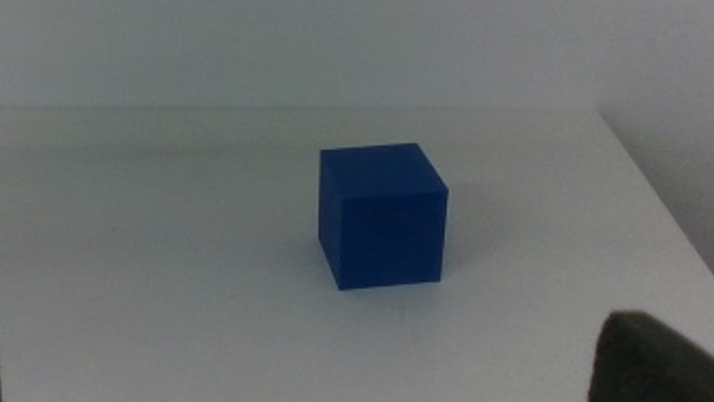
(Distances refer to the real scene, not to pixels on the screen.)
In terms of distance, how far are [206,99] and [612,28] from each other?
0.873ft

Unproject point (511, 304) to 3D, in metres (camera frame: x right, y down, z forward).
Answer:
(0.071, 0.048, 0.467)

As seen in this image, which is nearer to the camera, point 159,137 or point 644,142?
point 159,137

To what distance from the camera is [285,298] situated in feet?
1.51

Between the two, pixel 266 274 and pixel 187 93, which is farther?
pixel 187 93

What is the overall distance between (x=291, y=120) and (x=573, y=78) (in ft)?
0.61

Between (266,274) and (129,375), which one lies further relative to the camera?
(266,274)

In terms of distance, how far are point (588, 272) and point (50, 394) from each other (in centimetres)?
26.3

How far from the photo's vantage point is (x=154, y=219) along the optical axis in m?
0.52

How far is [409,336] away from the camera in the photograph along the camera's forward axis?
0.44 metres

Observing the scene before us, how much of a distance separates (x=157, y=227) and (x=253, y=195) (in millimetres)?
63

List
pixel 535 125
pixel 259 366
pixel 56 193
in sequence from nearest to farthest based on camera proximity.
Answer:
1. pixel 259 366
2. pixel 56 193
3. pixel 535 125

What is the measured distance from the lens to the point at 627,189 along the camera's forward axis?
0.58 metres

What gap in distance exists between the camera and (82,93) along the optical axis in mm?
629

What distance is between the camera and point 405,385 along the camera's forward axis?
0.41m

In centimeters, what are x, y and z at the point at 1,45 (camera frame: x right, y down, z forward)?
(-23.3, -10.1, 60.7)

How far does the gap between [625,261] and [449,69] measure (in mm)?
194

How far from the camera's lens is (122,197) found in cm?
53.8

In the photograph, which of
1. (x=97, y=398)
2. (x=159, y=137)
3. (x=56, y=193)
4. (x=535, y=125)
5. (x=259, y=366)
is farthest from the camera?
(x=535, y=125)

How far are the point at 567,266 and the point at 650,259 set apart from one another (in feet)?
0.14

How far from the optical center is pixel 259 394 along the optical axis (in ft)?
1.31

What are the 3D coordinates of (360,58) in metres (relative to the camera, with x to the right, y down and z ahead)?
(0.002, -0.093, 0.635)

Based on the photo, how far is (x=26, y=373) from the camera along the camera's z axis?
0.40m
